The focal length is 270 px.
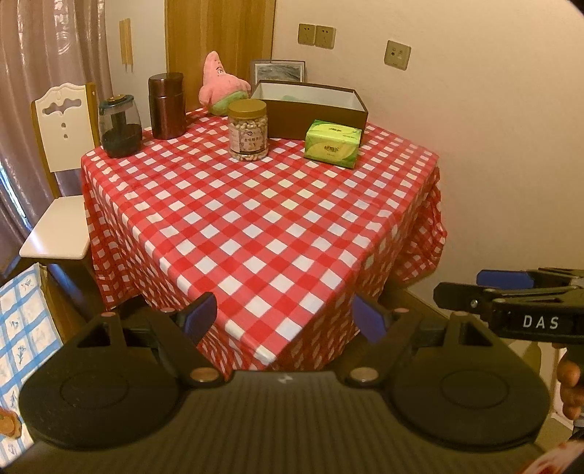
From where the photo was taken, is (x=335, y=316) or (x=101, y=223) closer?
(x=335, y=316)

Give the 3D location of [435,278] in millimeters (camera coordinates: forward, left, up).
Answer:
(1070, -675, -211)

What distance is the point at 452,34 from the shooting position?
0.55 m

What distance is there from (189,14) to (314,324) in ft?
3.20

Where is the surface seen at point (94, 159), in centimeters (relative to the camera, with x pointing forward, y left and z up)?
(63.6, 55.8, 21.1)

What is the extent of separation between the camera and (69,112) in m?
0.79

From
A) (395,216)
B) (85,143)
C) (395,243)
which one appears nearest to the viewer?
(395,216)

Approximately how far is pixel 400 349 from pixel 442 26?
3.118 ft

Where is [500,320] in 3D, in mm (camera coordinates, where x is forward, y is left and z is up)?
(115, -126, -52)

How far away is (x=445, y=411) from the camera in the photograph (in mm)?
41

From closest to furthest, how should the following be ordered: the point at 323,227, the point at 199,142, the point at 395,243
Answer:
the point at 323,227 → the point at 395,243 → the point at 199,142

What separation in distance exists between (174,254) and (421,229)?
93.3cm

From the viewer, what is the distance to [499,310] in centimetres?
11.6

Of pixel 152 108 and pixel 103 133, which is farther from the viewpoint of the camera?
pixel 152 108

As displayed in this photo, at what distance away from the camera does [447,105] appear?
2.316ft

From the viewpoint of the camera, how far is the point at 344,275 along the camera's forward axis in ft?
1.40

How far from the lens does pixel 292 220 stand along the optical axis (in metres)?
0.52

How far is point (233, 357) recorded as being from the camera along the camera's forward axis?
401 millimetres

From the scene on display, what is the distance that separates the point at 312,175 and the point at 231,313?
396 millimetres

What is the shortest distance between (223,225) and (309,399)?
457mm

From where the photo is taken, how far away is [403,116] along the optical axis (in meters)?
0.83

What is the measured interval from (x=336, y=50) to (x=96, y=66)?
132.5cm

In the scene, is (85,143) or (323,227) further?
(85,143)
